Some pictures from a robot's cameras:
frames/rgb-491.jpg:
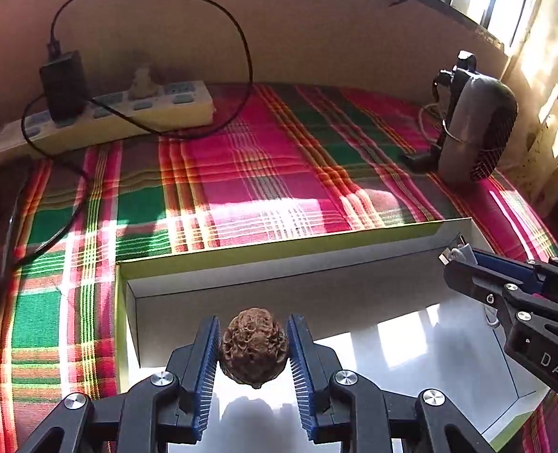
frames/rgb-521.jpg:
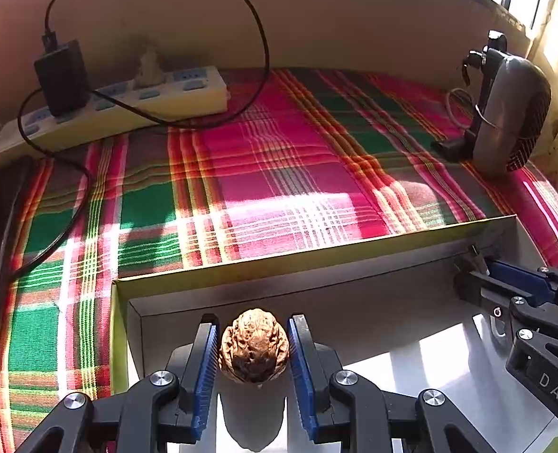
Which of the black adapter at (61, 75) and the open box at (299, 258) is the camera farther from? black adapter
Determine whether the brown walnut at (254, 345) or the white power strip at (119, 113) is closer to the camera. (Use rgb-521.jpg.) brown walnut
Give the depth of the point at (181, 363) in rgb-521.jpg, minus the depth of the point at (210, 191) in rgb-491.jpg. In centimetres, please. -13.2
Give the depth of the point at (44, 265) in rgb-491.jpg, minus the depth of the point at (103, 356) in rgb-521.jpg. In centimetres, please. 3.7
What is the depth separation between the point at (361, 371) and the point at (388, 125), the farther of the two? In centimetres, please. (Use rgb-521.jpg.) 16.0
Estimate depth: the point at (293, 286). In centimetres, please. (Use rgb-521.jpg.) 13.6
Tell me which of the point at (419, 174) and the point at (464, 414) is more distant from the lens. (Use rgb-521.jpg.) point at (419, 174)
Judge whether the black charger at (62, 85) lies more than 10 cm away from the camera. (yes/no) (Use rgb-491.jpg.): Yes.
